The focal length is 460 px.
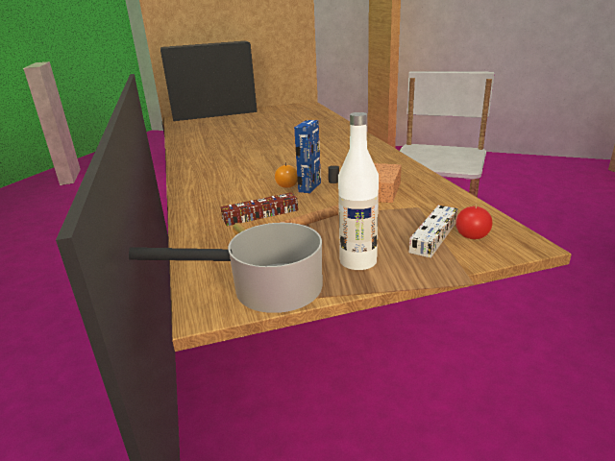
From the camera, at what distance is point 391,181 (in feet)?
3.913

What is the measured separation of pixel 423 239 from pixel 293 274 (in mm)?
314

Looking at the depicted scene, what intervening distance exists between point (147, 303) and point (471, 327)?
1.266m

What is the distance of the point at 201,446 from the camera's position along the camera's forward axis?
4.653 ft

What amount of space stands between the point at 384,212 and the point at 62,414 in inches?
50.73

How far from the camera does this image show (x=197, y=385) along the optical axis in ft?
5.397

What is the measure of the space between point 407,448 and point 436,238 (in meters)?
0.764

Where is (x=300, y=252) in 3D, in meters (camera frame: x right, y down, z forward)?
(-0.014, 0.043, 0.922)

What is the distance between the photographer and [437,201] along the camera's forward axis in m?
1.205

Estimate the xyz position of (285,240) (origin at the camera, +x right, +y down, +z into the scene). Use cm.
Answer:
(-4.3, 2.0, 92.3)

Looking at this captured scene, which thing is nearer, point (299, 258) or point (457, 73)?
point (299, 258)

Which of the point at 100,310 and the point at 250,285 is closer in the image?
the point at 100,310

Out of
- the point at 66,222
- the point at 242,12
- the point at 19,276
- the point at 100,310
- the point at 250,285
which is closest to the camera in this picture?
the point at 66,222

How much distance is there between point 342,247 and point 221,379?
982 mm

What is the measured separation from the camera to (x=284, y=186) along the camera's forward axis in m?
1.325

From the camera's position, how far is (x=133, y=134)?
1658 millimetres

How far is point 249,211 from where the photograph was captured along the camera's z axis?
114.0cm

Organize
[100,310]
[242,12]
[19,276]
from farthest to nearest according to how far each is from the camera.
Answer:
[19,276]
[242,12]
[100,310]

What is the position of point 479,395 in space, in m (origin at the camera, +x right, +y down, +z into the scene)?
(0.576, 0.554, 1.543)

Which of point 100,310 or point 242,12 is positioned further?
point 242,12

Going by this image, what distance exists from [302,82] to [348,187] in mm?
1718

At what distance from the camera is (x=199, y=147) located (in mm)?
1774

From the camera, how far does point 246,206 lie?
1.143 m
